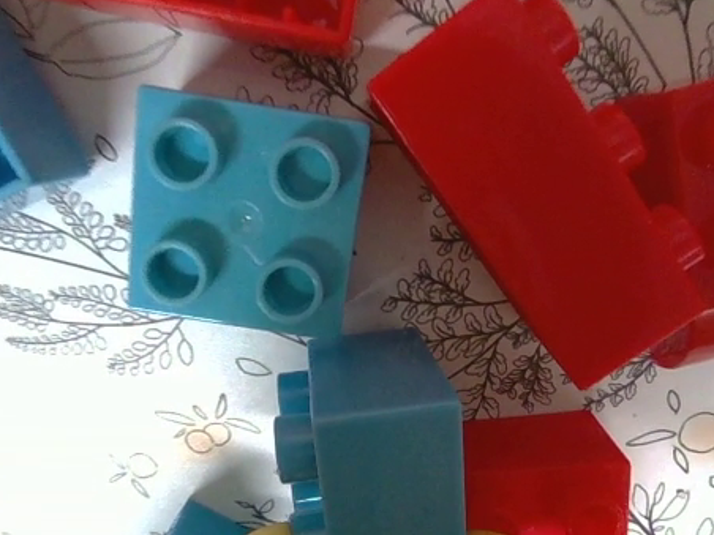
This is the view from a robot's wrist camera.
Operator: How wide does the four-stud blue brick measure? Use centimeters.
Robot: 3.1 cm
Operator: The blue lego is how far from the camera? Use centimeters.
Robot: 8.1 cm
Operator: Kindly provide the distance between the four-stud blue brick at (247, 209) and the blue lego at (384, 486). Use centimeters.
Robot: 4.2 cm
